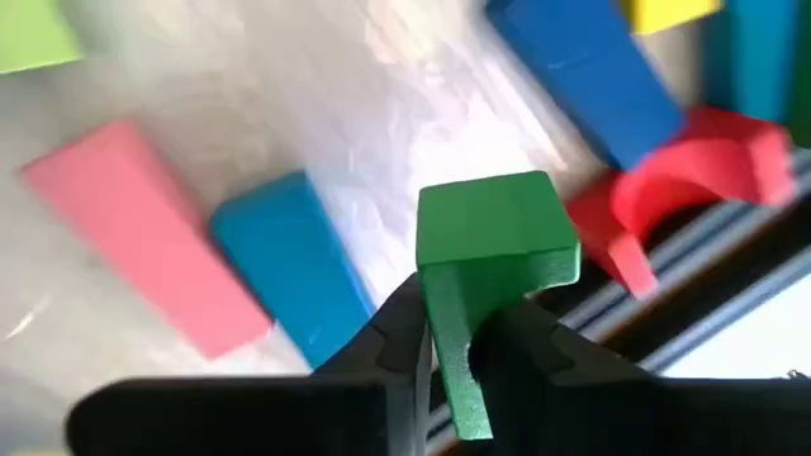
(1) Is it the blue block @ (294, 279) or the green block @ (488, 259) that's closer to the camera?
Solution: The green block.
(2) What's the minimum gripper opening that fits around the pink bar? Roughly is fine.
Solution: 0.03m.
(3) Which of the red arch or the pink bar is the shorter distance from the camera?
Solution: The pink bar.
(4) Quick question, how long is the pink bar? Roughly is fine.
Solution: 0.07m.
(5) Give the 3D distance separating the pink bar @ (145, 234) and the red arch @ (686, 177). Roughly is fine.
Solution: 0.17m.
